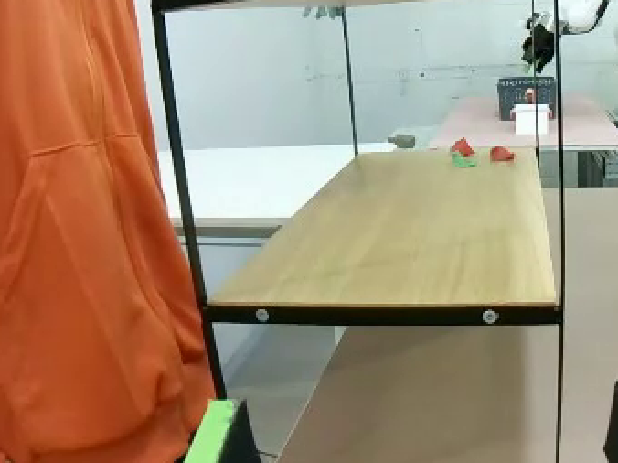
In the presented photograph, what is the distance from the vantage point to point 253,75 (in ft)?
8.99

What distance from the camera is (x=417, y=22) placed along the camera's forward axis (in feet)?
11.21

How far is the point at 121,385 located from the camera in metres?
0.59

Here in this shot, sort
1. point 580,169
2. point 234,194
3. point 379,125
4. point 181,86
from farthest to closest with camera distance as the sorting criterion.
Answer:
point 379,125 → point 181,86 → point 580,169 → point 234,194

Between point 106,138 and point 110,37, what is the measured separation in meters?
0.11

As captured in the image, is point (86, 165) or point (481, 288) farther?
point (86, 165)

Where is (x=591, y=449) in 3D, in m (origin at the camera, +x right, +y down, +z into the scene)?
(0.204, 0.162, 0.436)

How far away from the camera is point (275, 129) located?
299.9cm

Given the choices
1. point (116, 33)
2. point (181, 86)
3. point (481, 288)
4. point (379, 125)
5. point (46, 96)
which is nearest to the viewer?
point (481, 288)

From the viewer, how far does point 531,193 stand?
51.0 cm

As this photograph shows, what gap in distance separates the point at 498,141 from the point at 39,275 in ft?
5.12

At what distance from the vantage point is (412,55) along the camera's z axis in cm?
347.8

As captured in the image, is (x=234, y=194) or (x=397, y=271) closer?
(x=397, y=271)

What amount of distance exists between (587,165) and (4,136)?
1758 mm

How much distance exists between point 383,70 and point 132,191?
3039 mm

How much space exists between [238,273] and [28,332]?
24.3 centimetres

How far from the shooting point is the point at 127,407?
1.935 ft

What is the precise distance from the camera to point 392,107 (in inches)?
141.09

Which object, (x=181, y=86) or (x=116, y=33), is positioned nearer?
(x=116, y=33)

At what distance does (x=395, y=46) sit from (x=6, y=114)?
3192 mm

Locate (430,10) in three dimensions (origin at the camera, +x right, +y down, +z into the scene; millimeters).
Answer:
(637, -1199, 3381)

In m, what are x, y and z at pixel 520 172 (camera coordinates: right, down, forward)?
(0.189, -0.053, 0.569)

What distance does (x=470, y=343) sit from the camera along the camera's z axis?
24.22 inches
